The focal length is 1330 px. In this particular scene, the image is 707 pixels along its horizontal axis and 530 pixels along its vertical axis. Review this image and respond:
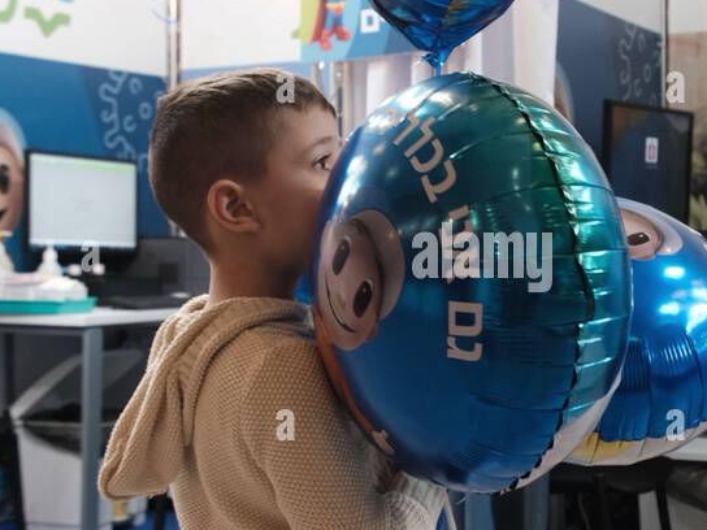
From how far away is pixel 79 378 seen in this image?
4.93 meters

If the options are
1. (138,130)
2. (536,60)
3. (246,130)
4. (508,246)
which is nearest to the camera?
(508,246)

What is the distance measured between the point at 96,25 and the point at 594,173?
4.67 meters

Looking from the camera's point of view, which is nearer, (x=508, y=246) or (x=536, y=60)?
(x=508, y=246)

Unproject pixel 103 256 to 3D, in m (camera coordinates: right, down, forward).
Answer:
(-0.95, -0.03, 5.18)

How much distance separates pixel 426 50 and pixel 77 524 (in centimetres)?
349

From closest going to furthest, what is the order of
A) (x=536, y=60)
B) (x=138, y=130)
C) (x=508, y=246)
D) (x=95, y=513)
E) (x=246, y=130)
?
(x=508, y=246), (x=246, y=130), (x=536, y=60), (x=95, y=513), (x=138, y=130)

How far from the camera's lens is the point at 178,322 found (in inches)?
45.6

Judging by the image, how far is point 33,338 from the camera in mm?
4969

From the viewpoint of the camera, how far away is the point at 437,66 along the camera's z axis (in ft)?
4.23

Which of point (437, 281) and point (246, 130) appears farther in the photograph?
point (246, 130)

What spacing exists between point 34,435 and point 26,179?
3.08 ft

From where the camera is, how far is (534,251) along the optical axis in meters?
0.89

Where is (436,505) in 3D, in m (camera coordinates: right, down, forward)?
(0.07, 0.20, 1.09)

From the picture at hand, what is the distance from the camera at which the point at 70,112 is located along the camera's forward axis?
17.2 ft

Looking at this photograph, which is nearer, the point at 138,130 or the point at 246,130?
the point at 246,130

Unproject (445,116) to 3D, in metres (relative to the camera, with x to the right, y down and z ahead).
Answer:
(0.06, -0.10, 0.94)

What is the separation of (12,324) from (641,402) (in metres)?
3.53

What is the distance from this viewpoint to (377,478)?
105 cm

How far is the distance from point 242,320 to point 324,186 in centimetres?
13

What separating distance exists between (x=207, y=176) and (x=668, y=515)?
2495 mm

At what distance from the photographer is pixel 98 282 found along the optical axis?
4.96m

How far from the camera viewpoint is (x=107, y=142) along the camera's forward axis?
5425 mm
